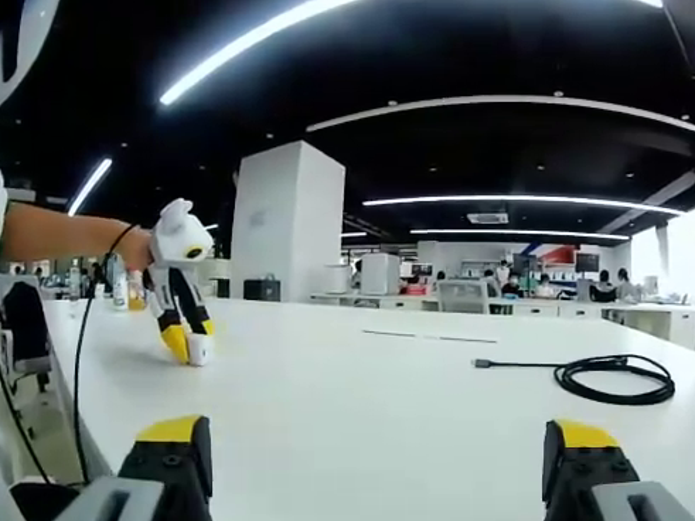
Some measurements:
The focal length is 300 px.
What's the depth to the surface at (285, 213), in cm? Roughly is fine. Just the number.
340
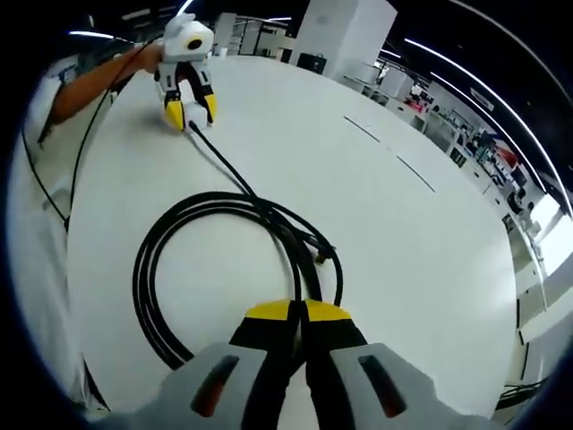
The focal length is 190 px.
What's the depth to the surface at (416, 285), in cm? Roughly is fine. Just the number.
17
